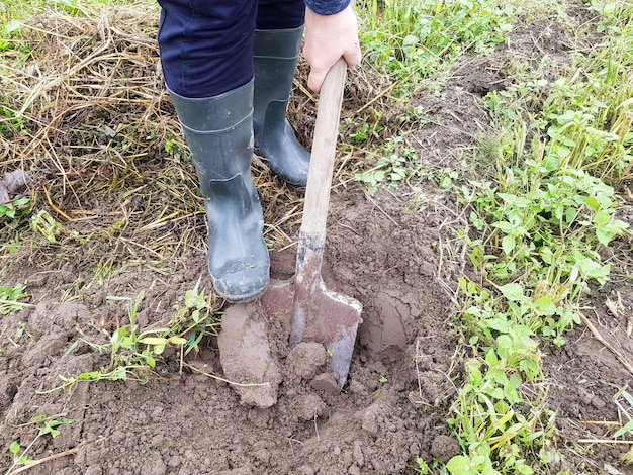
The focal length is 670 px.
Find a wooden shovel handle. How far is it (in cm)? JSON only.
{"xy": [324, 153], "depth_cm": 123.4}
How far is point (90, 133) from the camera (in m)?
1.560
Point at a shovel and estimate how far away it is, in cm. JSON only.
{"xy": [306, 282], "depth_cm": 131.7}
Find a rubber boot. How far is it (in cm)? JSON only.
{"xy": [229, 190], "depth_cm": 135.3}
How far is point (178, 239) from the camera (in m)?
1.458
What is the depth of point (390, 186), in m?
1.499
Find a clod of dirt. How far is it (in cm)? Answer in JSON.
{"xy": [249, 356], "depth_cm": 127.7}
